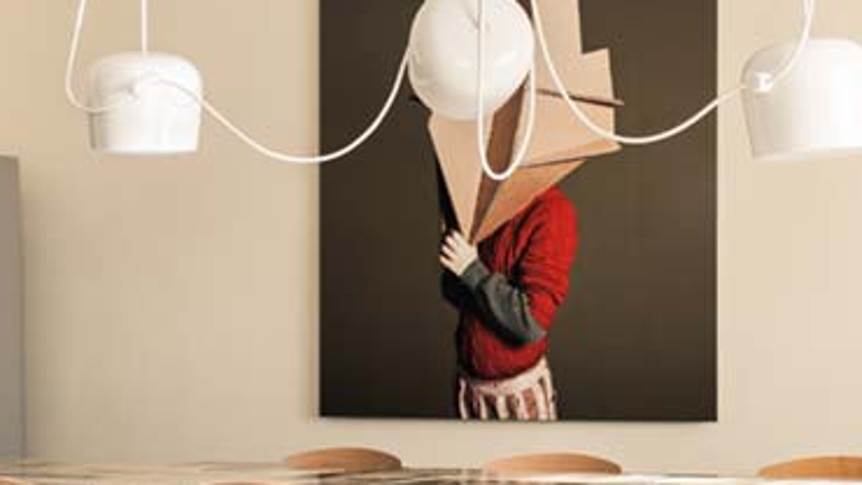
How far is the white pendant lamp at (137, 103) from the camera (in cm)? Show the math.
Opposite edges: (85, 103), (203, 103)
Physical size: about 24.8 cm
Size in the image = 203 - 85 = 118 px
Focal length: about 2090 px
Distance = focal length * physical size / size in the image = 2090 * 24.8 / 118 = 439.3 cm
